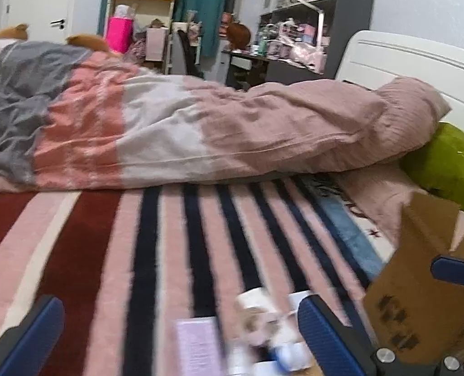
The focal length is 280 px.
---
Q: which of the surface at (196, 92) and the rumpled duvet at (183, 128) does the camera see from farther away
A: The surface at (196, 92).
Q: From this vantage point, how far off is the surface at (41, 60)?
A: It's roughly 46.1 cm from the lens.
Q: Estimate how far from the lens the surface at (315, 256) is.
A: Roughly 42.5 cm.
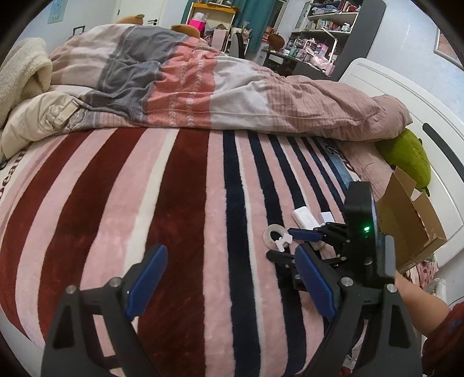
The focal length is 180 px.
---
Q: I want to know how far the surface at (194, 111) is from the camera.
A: About 38.1 cm from the camera.
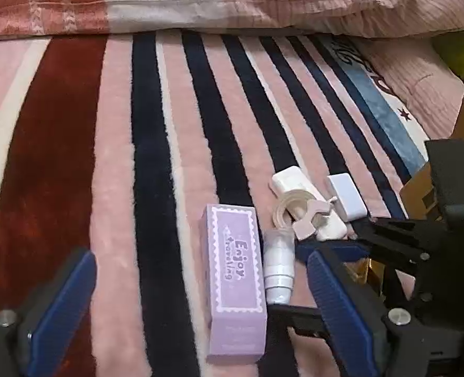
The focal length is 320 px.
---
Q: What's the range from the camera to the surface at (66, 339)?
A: 8.1 cm from the camera.
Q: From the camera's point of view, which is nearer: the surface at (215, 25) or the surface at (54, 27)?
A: The surface at (54, 27) is nearer the lens.
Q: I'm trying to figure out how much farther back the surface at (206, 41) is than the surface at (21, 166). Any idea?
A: 22.6 cm more distance.
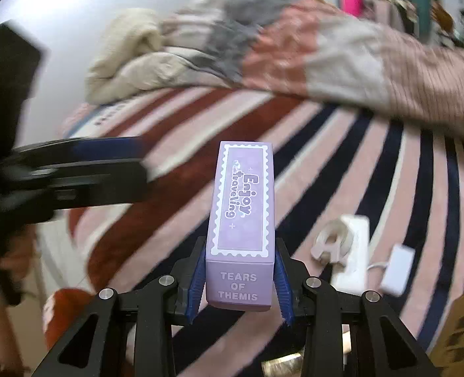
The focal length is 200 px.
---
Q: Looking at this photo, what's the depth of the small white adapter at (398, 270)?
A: 13.8 cm, roughly.
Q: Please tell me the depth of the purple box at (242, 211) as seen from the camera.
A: Approximately 11.4 cm.
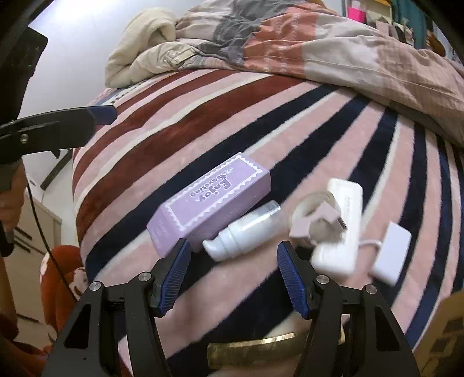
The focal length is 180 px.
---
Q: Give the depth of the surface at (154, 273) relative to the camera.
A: Maybe 7.8 cm.
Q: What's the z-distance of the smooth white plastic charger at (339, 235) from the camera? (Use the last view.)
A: 10.6 cm.
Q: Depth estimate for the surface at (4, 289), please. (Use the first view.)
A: The surface at (4, 289) sits about 21.2 cm away.
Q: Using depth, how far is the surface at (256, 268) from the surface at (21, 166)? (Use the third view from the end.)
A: Roughly 19.1 cm.
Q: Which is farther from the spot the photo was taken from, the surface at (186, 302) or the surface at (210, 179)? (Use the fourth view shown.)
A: I'd go with the surface at (210, 179).
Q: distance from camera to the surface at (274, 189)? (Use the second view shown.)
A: Roughly 34.2 cm from the viewpoint.
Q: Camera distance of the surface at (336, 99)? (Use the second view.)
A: Its depth is about 45.1 cm.
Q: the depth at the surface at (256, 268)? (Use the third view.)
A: It's about 21.1 cm away.
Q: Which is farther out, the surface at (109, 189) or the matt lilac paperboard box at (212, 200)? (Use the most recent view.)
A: The surface at (109, 189) is further away.
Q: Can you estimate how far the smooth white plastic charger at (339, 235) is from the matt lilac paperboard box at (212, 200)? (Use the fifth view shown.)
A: The distance is about 9.6 cm.
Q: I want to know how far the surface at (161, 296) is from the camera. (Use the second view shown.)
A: Around 16.4 cm.
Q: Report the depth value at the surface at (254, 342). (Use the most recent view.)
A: Depth: 8.2 cm.
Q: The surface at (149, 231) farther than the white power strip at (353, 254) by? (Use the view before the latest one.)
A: Depth difference is 7.1 cm.
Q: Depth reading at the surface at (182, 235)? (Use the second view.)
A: Approximately 22.3 cm.
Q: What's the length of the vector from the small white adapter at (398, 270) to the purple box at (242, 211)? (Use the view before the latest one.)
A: Just about 17.2 cm.
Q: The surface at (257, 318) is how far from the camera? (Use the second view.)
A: Estimated at 17.7 cm.
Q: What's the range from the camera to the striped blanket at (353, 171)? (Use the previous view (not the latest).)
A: 23.6 cm, roughly.
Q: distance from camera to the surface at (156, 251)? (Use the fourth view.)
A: Roughly 21.0 cm.
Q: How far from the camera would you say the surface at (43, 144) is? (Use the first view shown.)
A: I'd say 39.2 cm.
